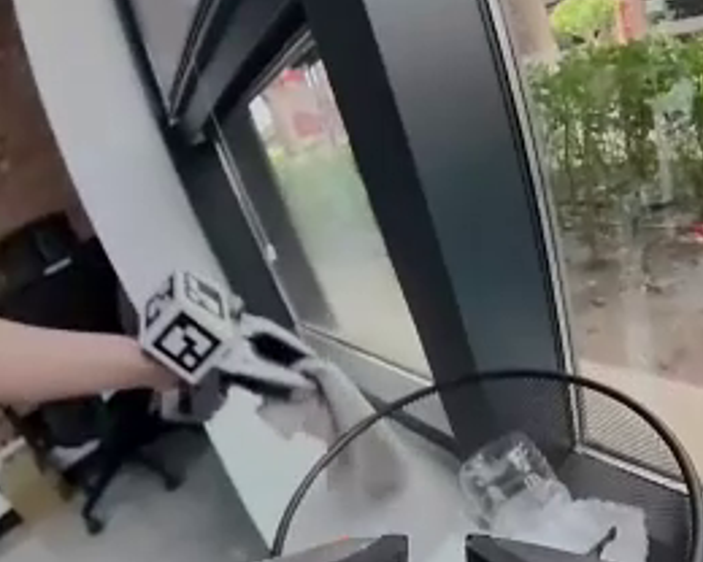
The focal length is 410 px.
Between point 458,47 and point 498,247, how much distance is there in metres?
0.136

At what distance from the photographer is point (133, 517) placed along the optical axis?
1.159 m

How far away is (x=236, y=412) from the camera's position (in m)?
0.832

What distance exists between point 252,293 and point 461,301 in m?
0.787

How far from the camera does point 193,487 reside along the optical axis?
1181mm

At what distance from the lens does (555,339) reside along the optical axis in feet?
1.038

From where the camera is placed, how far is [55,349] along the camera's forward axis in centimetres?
33.7

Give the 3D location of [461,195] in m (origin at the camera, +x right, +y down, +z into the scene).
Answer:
(0.069, -0.056, 0.256)

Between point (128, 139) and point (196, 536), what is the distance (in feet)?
3.280

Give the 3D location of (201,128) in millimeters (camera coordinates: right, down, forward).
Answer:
(-278, -282, 744)

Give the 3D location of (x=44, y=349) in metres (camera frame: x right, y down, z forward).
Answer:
(-0.276, 0.052, 0.331)

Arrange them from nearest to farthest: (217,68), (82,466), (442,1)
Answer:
(442,1)
(217,68)
(82,466)

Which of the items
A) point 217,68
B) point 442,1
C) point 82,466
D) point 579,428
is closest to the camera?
point 442,1

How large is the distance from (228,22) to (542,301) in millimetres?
458

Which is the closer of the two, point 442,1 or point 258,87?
point 442,1

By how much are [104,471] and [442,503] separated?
1365mm

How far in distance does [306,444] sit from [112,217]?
2.083 ft

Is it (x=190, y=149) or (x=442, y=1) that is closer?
(x=442, y=1)

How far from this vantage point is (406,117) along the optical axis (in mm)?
233

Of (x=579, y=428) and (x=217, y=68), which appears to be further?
(x=217, y=68)

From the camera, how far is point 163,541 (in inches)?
39.70

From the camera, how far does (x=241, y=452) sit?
2.291 feet

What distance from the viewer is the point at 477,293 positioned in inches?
10.63
